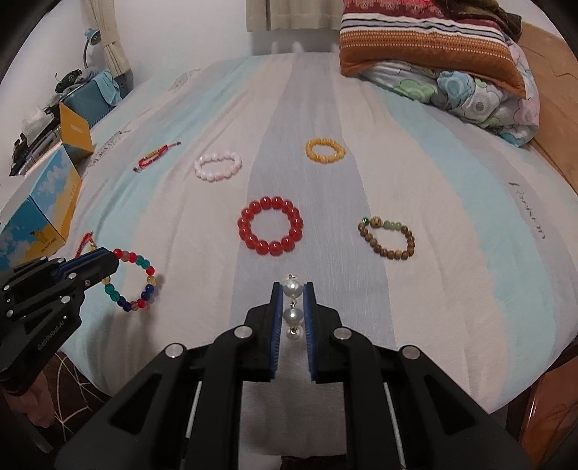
the point at 198,247 vs the point at 236,204 farther: point at 236,204
the point at 136,160 depth from viewpoint (metres): 0.357
depth at the point at 478,259 (metres): 0.202
the point at 156,142 z-depth (metres): 0.396
